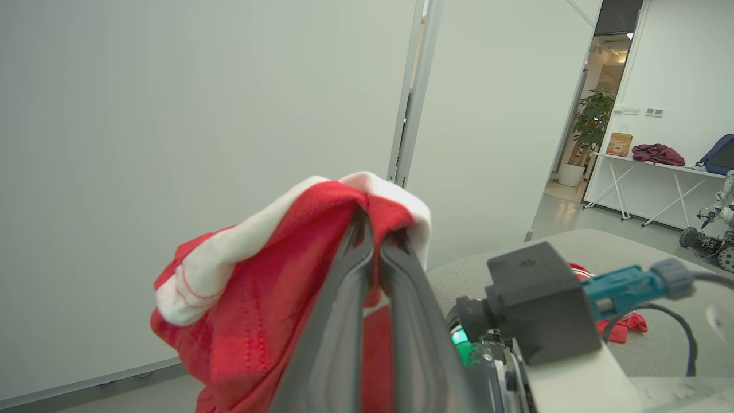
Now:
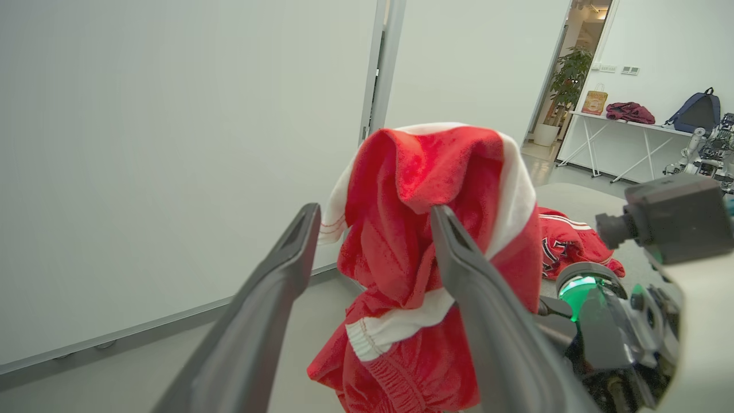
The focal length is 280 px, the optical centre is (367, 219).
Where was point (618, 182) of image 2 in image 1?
[650, 225]
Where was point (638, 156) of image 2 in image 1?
[670, 198]
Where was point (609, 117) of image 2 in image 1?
[635, 159]
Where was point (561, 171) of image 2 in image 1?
[588, 213]
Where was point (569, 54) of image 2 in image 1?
[591, 96]
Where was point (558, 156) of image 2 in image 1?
[585, 197]
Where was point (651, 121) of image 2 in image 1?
[681, 163]
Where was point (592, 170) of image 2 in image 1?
[621, 212]
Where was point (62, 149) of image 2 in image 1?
[135, 199]
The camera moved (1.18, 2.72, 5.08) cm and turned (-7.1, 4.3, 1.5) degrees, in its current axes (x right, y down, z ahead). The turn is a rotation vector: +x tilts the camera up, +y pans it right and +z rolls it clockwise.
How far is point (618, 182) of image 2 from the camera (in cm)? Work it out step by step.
Match in image 1: (650, 225)
Lens distortion: too large to triangulate
Depth: about 323.0 cm
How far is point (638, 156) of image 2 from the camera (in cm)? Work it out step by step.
Match in image 1: (670, 198)
Lens distortion: too large to triangulate
Depth: about 306.0 cm
